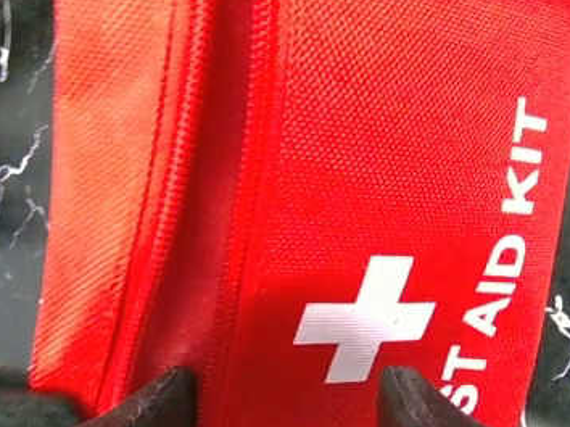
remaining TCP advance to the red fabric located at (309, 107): 0.8 in
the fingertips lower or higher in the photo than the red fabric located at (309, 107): lower
